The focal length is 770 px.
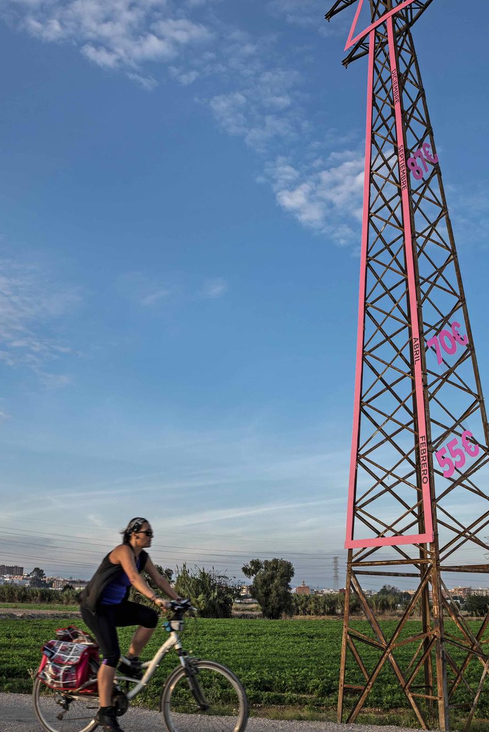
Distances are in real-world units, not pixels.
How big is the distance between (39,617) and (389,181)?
38.7m

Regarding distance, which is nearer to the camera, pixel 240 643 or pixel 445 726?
pixel 445 726

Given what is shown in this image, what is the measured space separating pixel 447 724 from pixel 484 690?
4.35 m

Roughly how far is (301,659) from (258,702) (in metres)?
8.07

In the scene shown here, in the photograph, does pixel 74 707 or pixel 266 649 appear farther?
pixel 266 649

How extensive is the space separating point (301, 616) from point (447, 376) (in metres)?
57.7

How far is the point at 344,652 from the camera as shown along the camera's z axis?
11.0 metres

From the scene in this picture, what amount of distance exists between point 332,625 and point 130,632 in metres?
14.1

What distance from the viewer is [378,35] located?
41.7 feet

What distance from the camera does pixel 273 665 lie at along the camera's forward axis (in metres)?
19.0

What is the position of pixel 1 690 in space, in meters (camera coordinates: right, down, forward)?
(-3.80, 5.07, 12.05)

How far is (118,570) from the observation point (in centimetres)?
656

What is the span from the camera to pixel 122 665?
21.3 ft

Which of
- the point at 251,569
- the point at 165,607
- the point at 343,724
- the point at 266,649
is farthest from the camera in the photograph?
the point at 251,569

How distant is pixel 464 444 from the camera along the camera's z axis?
1049cm

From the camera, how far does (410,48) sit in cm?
1235

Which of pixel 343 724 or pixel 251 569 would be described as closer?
pixel 343 724

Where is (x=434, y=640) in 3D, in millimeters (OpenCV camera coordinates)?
(2439, 3544, 10197)

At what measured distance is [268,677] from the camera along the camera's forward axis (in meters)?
15.7

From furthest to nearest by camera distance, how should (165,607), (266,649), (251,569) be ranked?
1. (251,569)
2. (266,649)
3. (165,607)

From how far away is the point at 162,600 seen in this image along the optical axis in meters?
6.31

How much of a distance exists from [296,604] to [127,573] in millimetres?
62909

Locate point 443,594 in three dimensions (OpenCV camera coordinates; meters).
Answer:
(2.51, 2.88, 9.98)
